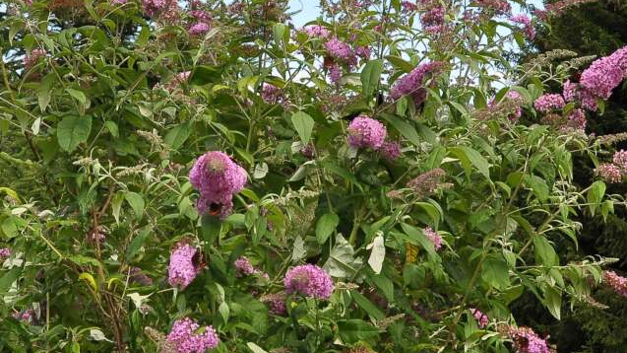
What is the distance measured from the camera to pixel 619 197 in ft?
9.09

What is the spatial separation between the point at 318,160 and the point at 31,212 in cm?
92

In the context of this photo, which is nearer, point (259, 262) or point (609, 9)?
point (259, 262)

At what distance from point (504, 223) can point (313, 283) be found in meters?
0.81

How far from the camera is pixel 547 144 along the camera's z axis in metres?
2.60

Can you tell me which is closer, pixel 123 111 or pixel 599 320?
pixel 123 111

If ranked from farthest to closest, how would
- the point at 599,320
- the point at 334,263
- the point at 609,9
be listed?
1. the point at 609,9
2. the point at 599,320
3. the point at 334,263

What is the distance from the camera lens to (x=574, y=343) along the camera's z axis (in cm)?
1033

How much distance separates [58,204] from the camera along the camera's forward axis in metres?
3.20

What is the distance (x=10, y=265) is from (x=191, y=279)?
2.95ft

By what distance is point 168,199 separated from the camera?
224 cm

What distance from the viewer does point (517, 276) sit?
8.70ft

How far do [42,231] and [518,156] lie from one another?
4.78 ft

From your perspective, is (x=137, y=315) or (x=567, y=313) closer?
(x=137, y=315)

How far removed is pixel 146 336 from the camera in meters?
2.43

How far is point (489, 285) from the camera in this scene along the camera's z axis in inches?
98.0

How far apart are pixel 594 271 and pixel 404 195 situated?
0.69 metres

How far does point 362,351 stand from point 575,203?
0.92 metres

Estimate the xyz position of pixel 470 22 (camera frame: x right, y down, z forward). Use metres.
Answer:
(0.50, -0.50, 2.73)

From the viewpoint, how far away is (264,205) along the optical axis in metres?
2.03

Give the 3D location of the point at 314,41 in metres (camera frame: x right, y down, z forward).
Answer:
(0.00, -0.41, 2.55)

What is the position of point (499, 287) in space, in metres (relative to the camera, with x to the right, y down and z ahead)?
(0.54, 0.32, 2.49)

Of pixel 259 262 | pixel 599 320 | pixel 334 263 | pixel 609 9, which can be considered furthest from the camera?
pixel 609 9
